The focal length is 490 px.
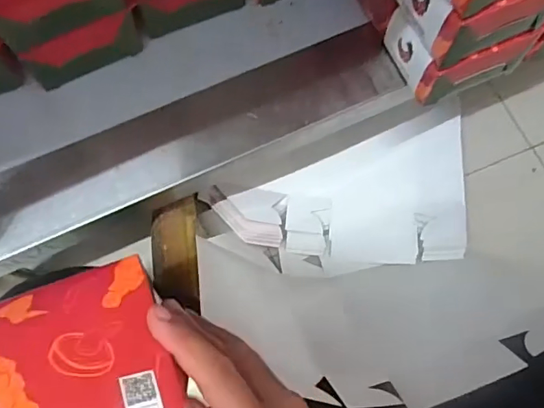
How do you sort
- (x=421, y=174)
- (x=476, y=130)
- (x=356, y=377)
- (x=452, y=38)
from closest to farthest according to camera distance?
(x=452, y=38)
(x=356, y=377)
(x=421, y=174)
(x=476, y=130)

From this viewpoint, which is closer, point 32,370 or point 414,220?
point 32,370

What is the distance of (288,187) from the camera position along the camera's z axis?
2.162ft

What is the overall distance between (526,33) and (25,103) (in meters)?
0.491

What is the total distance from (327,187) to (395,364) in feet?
0.870

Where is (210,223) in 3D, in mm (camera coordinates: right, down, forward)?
(-82, 26, 656)

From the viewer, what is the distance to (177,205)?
573mm

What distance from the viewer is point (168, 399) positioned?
25.6 cm

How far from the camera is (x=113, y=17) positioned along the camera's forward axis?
1.517 ft

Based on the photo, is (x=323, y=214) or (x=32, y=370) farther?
(x=323, y=214)

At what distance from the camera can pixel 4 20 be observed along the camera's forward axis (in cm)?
41.5

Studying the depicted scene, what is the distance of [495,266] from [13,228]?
1.813 ft

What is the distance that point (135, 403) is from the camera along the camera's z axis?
9.81 inches

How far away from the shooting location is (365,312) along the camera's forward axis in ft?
1.804

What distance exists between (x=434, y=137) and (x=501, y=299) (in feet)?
0.746

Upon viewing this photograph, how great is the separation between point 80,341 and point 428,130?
0.536 meters

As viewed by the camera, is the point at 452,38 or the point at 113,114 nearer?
the point at 452,38

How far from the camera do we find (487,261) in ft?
2.045

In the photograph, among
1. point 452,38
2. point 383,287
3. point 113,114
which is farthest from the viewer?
point 383,287

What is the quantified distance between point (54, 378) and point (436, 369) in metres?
0.337

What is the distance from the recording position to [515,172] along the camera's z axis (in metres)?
0.721

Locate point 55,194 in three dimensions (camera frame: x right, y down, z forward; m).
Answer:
(-0.218, -0.009, 0.493)

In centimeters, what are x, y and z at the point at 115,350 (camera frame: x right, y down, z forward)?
(-8.7, 8.1, 26.9)
